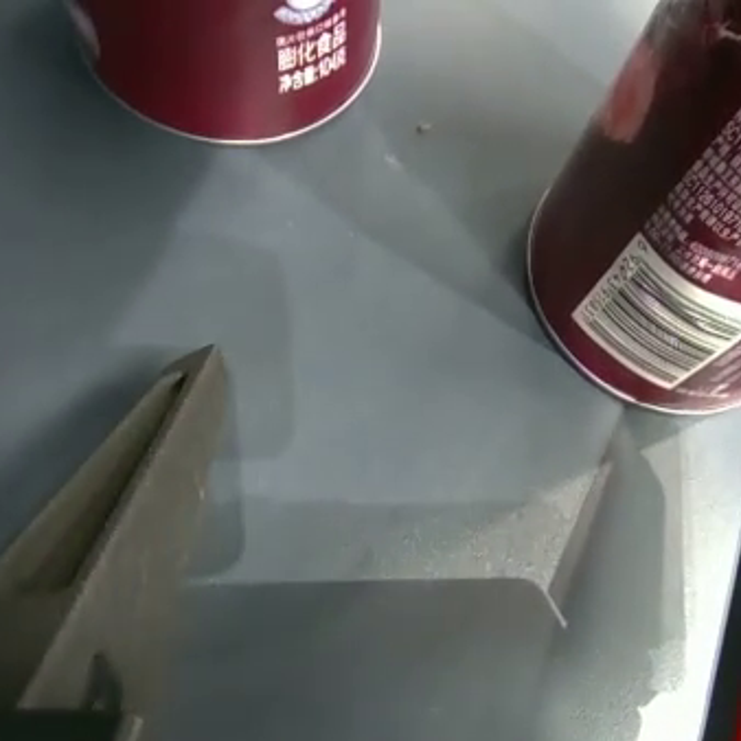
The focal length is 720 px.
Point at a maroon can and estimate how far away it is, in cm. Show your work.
Location: (233, 69)
Endpoints: (95, 72), (371, 72)
Size in the image = 371 − 95 = 276 px
Real size ≈ 5.6 cm
Depth = focal length × real size ÷ size in the image = 720 × 5.6 ÷ 276 = 14.6 cm
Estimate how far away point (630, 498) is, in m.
0.147
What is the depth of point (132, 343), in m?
0.138
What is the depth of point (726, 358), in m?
0.133
